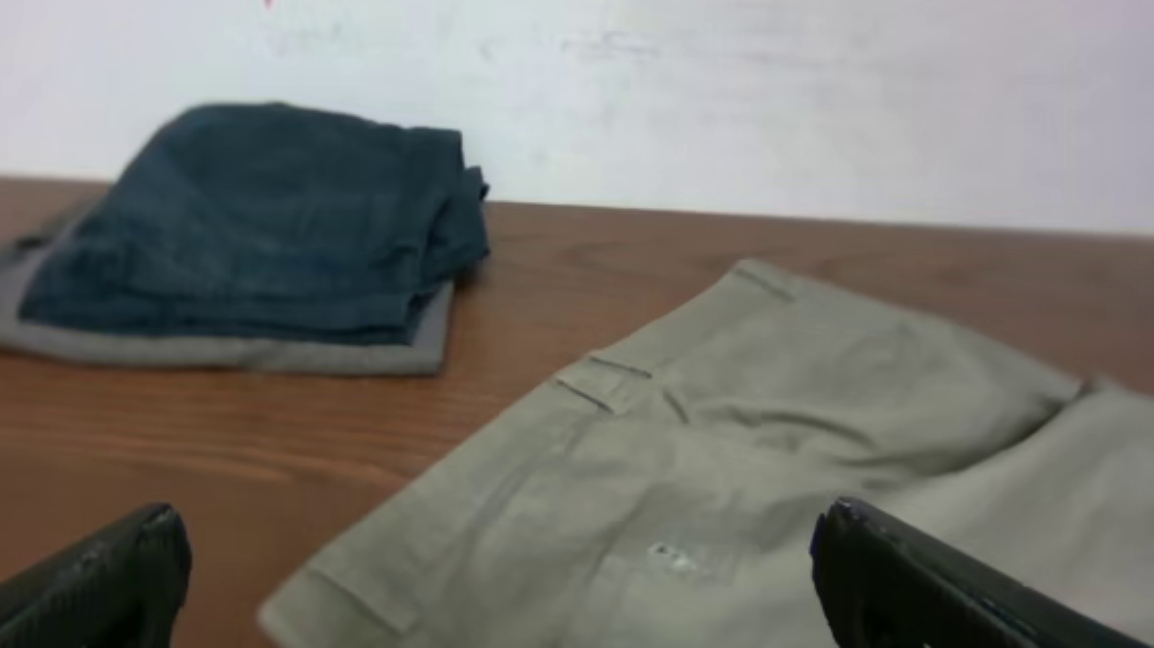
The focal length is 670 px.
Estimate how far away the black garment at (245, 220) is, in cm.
41.6
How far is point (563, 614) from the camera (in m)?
0.237
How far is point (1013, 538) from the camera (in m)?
0.253
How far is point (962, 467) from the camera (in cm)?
32.0
